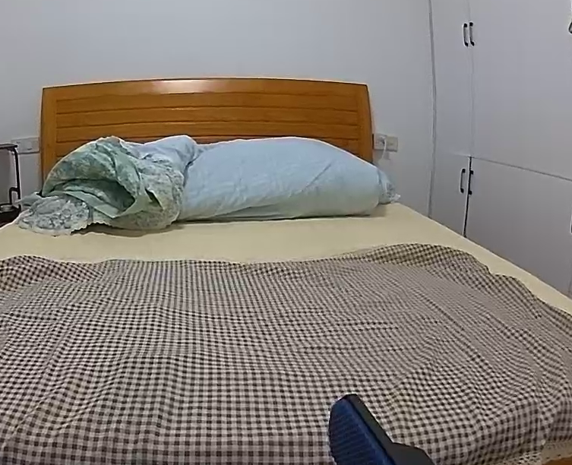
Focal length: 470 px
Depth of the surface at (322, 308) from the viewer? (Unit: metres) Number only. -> 0.95
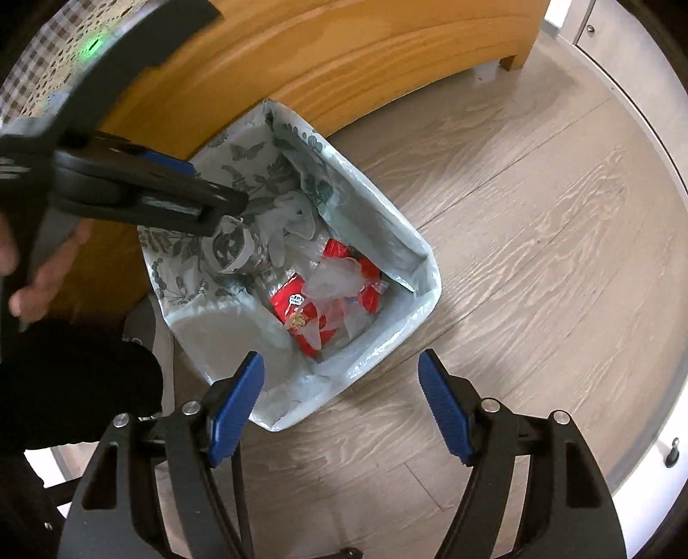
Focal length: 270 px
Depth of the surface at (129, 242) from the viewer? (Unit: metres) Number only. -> 0.26
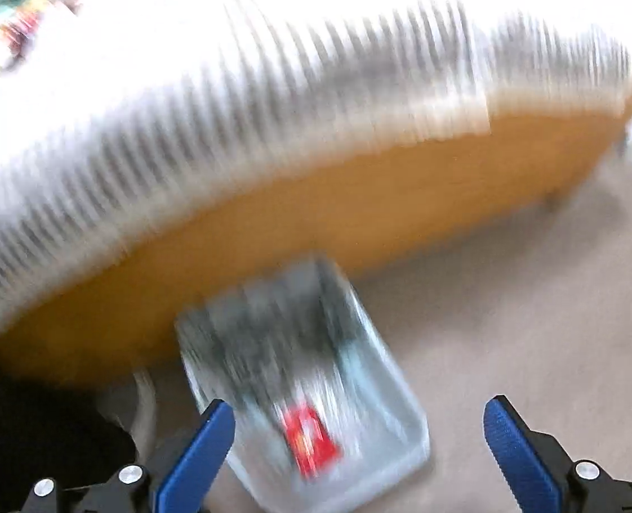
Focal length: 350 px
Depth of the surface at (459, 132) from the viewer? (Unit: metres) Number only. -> 0.29
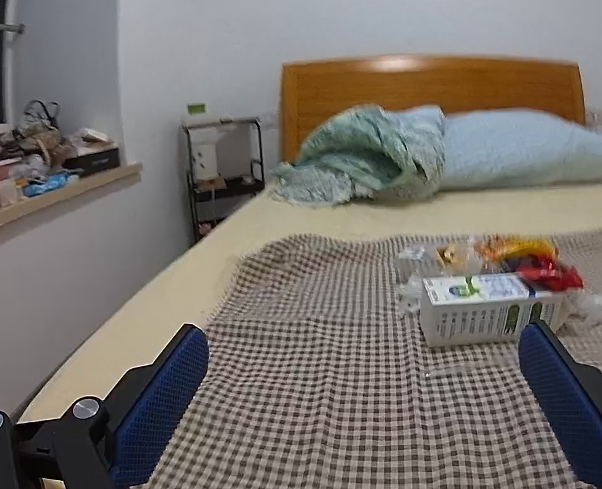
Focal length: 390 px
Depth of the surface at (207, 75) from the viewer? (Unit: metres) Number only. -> 2.06
